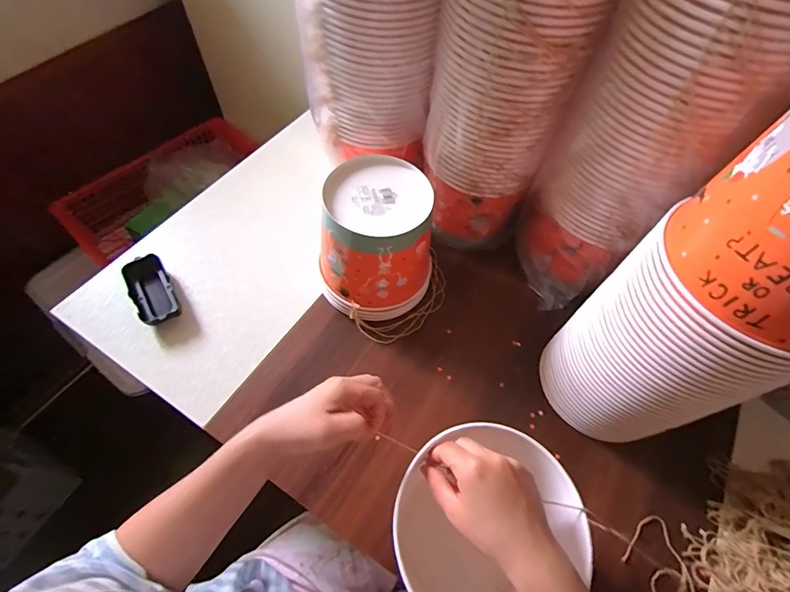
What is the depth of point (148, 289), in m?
0.542
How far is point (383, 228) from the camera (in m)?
0.472
